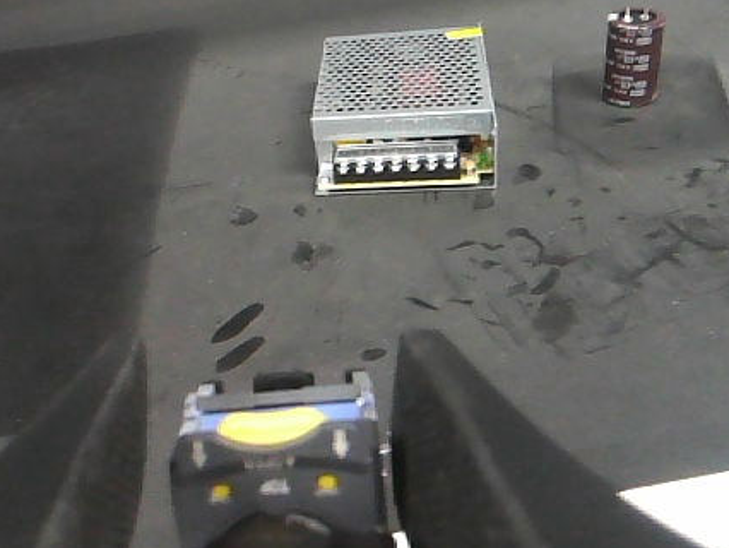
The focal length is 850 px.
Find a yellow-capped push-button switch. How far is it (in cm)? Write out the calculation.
Location: (264, 428)
Edge pixels: (218, 432), (322, 423)
Size in pixels = sqrt((322 - 218)^2 + (432 - 423)^2) = 104 px
Actual size: about 1.3 cm
Depth = focal length * actual size / size in pixels = 850 * 1.3 / 104 = 10.6 cm
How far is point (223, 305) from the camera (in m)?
0.407
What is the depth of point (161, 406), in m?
0.359
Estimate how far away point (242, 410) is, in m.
0.112
